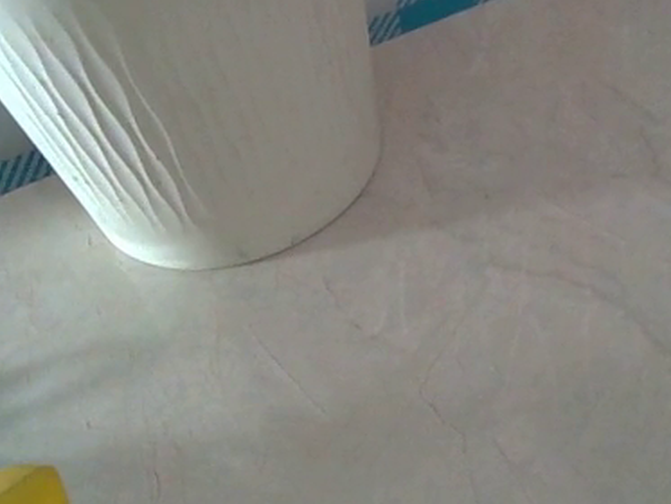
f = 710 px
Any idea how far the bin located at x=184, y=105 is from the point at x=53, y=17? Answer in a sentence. The distance is about 7.3 cm.
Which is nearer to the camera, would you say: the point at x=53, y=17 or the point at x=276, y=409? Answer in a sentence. The point at x=53, y=17 is in front.
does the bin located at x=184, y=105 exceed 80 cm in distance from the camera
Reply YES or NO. NO
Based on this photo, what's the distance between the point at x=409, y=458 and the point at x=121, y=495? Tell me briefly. Straight line: 15.1 cm.
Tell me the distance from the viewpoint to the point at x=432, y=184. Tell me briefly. 48.6 cm.
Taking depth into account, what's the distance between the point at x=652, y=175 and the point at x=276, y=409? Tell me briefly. Just about 28.3 cm.
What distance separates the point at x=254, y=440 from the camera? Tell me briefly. Looks like 38.5 cm.
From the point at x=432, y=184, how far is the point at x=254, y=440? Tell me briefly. Estimated: 21.0 cm.
